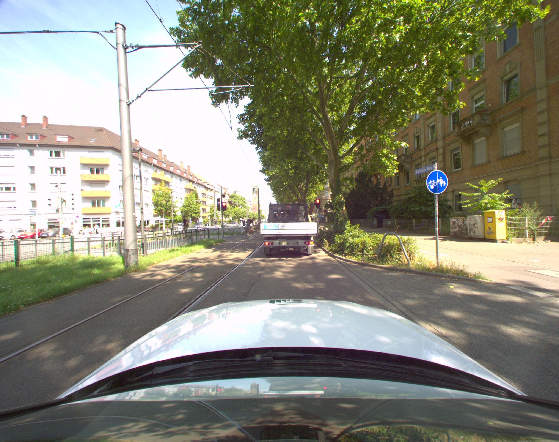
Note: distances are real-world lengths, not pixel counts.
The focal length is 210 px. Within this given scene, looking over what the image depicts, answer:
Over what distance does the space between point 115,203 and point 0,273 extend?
130ft

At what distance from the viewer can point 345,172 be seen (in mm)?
15657

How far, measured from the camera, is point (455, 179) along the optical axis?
1870 cm

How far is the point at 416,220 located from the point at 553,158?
7943 millimetres

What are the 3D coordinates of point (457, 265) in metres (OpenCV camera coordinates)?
(4.73, 1.23, 5.68)

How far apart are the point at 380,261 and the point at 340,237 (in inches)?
108

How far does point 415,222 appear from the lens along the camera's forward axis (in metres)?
16.3

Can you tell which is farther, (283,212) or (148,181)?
(148,181)

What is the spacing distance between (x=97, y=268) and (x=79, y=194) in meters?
43.1

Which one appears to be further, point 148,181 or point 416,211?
point 148,181

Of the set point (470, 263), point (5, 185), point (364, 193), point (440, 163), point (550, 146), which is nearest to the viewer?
point (470, 263)

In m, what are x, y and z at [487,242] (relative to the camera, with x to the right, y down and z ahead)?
(8.72, 0.94, 8.93)

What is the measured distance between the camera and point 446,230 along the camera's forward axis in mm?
12269

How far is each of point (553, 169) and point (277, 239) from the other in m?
16.1

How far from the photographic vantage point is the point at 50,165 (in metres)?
35.9

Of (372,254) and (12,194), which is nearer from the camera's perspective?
(372,254)

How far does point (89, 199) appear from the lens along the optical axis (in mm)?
36948

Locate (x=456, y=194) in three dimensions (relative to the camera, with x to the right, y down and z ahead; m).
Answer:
(15.70, -2.24, 19.01)

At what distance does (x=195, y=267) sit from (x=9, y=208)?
169 ft

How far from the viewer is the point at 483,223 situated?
9.27 m

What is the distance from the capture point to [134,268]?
21.4 feet

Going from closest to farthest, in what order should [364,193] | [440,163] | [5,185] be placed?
[440,163] < [364,193] < [5,185]

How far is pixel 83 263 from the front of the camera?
7092 mm
